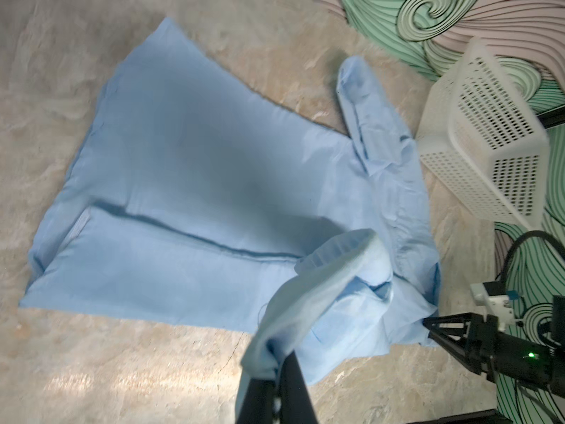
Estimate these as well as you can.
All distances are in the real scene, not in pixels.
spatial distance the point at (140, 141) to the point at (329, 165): 0.29 meters
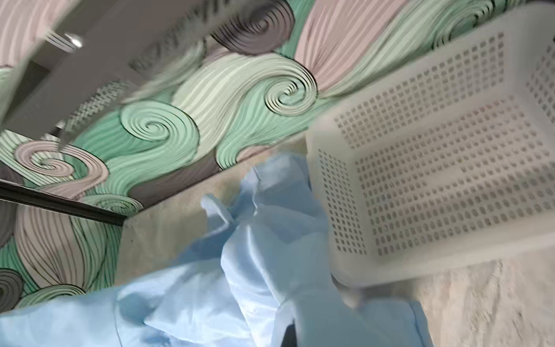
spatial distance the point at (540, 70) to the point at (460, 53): 0.10 meters
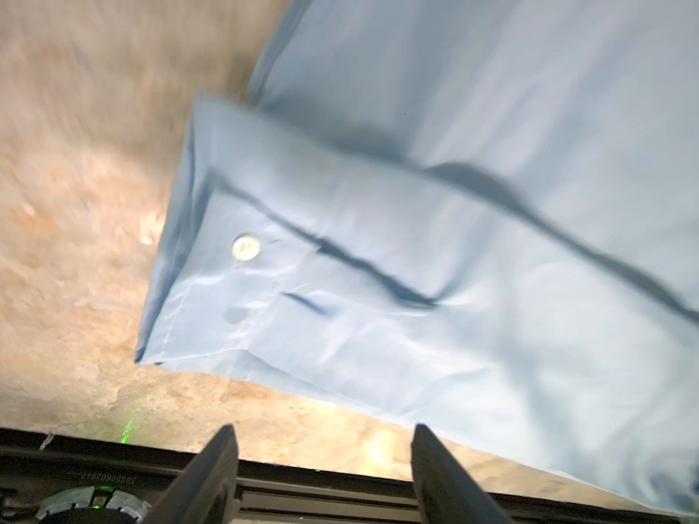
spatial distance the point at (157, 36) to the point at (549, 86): 0.16 meters
